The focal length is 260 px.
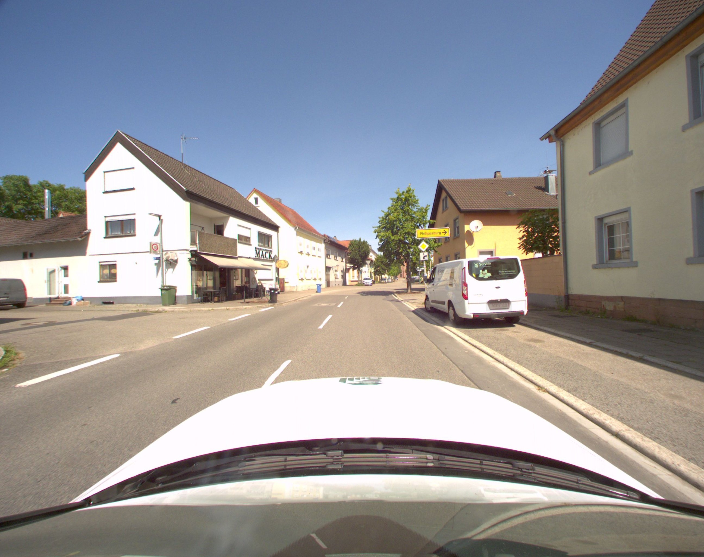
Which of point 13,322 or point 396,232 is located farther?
point 396,232

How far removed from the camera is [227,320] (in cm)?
1009

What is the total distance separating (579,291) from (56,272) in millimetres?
28663

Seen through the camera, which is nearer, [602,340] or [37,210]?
[602,340]

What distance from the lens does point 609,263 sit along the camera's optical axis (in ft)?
25.7

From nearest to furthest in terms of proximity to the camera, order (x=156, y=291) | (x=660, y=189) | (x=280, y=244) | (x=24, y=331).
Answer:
(x=660, y=189) → (x=24, y=331) → (x=156, y=291) → (x=280, y=244)

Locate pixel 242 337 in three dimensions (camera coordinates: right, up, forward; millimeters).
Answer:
(-3025, -1572, 6972)

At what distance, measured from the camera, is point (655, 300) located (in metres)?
6.64

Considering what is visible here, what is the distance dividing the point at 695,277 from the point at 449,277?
5213mm

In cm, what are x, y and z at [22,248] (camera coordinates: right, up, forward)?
(-2320, 195, 1828)

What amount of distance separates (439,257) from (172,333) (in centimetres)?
2283

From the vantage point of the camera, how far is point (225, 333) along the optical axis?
24.7ft

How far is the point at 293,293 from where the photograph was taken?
2558 centimetres

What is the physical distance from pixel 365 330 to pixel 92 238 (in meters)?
19.5

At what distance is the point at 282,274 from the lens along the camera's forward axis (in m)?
29.7

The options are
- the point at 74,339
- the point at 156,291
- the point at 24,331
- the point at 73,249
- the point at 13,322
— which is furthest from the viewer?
the point at 73,249

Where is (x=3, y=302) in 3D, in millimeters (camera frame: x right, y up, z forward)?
(-20290, -1435, 15110)

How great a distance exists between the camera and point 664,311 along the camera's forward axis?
643 centimetres

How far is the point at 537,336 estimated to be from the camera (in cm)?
613

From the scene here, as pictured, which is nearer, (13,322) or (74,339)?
(74,339)

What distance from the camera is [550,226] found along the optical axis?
10740 millimetres

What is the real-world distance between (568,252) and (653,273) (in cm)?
285

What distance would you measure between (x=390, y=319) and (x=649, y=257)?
7.22 metres
